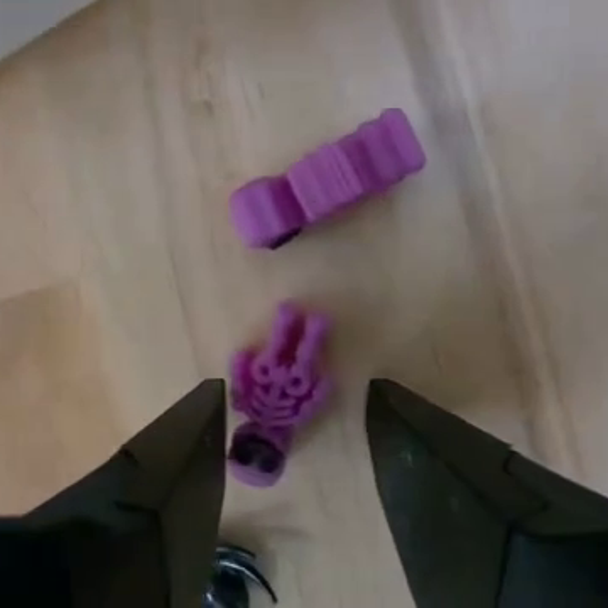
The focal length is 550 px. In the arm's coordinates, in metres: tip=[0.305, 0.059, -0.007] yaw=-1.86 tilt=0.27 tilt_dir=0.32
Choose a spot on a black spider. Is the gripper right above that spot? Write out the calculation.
Black spider: at (235, 559)
Spot straight below the gripper: (300, 404)
Gap right in the image ≈ -0.013 m
Gap up in the image ≈ -0.034 m
Image right, in the arm's axes = (cos(yaw), sin(yaw)) = (cos(-1.86), sin(-1.86)) = (-0.285, -0.958)
Image up, in the arm's axes = (-sin(yaw), cos(yaw)) = (0.958, -0.285)
Move = gap right × image right + gap up × image up = -0.013 × (-0.285, -0.958) + (-0.034) × (0.958, -0.285) = (-0.029, 0.022) m
New position = tip + move = (0.305, 0.059) + (-0.029, 0.022) = (0.276, 0.081) m
Length of the move = √((-0.029)² + 0.022²) = 0.036 m
Lined up (within 0.02 m)? 0.036 ≥ 0.02, so no
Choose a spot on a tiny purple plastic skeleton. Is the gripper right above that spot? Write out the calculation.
Tiny purple plastic skeleton: at (281, 387)
Spot straight below the gripper: (300, 404)
Gap right in the image ≈ -0.003 m
Gap up in the image ≈ 0.006 m
Image right, in the arm's axes = (cos(yaw), sin(yaw)) = (cos(-1.86), sin(-1.86)) = (-0.285, -0.958)
Image up, in the arm's axes = (-sin(yaw), cos(yaw)) = (0.958, -0.285)
Move = gap right × image right + gap up × image up = -0.003 × (-0.285, -0.958) + 0.006 × (0.958, -0.285) = (0.007, 0.001) m
New position = tip + move = (0.305, 0.059) + (0.007, 0.001) = (0.312, 0.060) m
Length of the move = √(0.007² + 0.001²) = 0.007 m
Lined up (within 0.02 m)? 0.007 < 0.02, so yes
